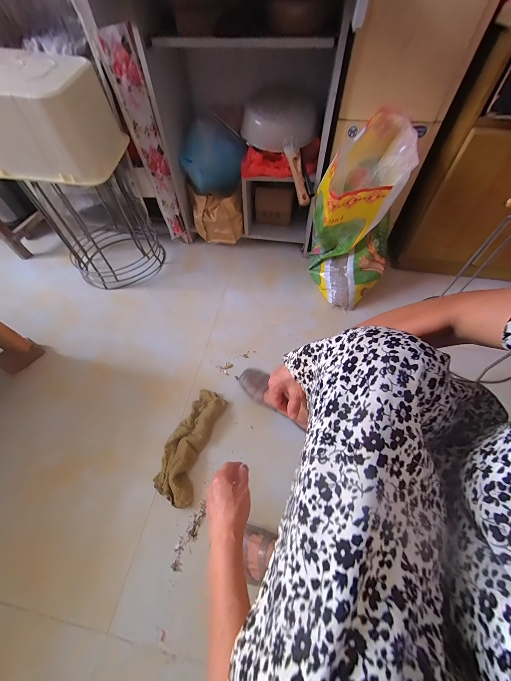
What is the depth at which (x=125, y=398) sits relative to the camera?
800 millimetres

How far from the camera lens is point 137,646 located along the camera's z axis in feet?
1.470

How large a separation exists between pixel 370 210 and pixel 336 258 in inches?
7.64

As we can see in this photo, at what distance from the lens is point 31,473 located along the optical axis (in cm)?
68.3

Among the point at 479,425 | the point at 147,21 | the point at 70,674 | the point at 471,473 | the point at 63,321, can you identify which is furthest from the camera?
the point at 63,321

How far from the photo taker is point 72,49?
64.7 cm

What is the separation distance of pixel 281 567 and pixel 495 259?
3.512 feet

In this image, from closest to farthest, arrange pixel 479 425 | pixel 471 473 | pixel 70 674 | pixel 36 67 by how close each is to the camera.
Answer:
1. pixel 471 473
2. pixel 479 425
3. pixel 70 674
4. pixel 36 67

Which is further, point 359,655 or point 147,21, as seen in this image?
point 147,21

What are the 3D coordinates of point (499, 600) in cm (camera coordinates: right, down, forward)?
(16.4, 17.5, 16.5)

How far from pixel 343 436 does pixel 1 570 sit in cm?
83.4

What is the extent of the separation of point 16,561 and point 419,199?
1.401 meters

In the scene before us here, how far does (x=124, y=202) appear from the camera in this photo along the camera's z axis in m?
0.966

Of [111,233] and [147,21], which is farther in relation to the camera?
[111,233]

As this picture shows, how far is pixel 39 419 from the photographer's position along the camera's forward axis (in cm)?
75.6

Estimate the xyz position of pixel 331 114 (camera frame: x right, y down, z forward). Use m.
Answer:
(0.214, -0.638, 0.693)

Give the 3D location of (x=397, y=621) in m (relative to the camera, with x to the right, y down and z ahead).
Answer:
(0.088, 0.174, 0.151)

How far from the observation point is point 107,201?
973 millimetres

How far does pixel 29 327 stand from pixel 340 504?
1.150 metres

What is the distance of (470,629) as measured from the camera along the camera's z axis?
0.572ft

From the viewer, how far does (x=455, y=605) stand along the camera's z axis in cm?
19.2

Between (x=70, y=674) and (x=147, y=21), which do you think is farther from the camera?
(x=147, y=21)

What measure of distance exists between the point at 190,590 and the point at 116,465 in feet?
1.204
